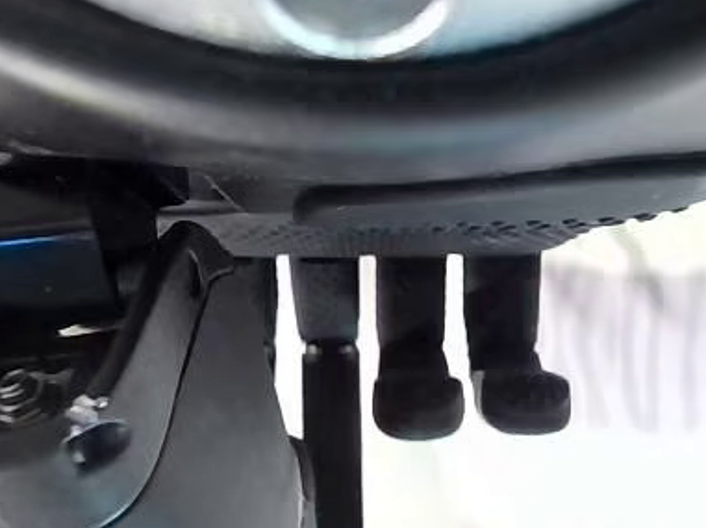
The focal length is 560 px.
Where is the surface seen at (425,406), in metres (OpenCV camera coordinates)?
(0.018, 0.036, 0.140)

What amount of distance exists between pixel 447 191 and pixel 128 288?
3.7cm

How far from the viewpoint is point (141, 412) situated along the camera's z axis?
52 mm

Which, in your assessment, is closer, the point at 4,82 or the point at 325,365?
the point at 4,82

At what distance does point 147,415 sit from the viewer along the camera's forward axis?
0.053 m

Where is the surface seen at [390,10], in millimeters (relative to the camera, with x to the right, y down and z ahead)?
(3, -20, 47)

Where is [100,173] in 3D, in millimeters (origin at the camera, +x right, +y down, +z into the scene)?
(-28, -10, 62)

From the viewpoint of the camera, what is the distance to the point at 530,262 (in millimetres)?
136

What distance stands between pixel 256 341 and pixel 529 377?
0.087 meters

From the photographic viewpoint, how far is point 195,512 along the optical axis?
2.48 inches

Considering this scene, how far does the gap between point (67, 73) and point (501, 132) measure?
3.7 cm

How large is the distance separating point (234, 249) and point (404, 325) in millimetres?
62

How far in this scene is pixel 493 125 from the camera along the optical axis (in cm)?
5.2

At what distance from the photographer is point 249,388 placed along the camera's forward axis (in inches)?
2.92

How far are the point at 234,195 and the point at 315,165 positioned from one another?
0.019m

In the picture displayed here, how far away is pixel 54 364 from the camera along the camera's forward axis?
56mm

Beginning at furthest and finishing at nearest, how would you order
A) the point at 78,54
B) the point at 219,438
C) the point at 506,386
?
the point at 506,386 > the point at 219,438 > the point at 78,54

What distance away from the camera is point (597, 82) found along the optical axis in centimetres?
5.0

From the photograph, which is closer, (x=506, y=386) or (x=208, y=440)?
(x=208, y=440)

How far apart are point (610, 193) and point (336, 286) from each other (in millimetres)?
81

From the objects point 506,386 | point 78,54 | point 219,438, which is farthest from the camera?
point 506,386

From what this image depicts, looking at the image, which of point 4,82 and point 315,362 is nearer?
point 4,82

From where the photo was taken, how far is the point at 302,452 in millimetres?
107
